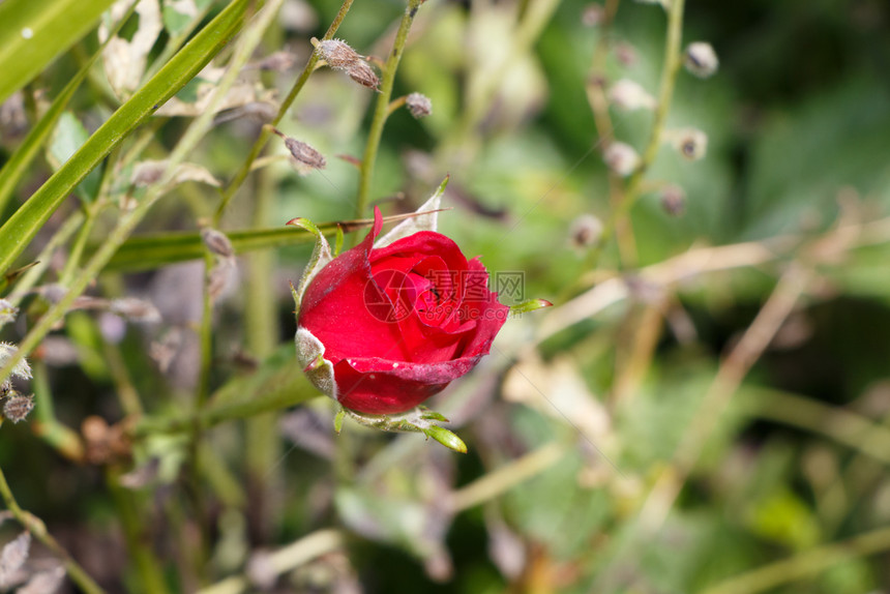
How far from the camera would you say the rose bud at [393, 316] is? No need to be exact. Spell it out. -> Eighteen centimetres
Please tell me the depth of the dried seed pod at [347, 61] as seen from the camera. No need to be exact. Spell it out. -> Eighteen centimetres
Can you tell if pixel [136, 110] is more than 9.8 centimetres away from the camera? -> Yes
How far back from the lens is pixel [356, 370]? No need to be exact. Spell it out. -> Seventeen centimetres
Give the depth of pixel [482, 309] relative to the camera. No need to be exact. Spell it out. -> Seventeen centimetres
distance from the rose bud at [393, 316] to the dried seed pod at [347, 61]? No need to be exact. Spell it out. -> Four centimetres
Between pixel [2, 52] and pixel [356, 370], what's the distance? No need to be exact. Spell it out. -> Seven centimetres
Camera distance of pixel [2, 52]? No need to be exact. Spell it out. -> Sixteen centimetres
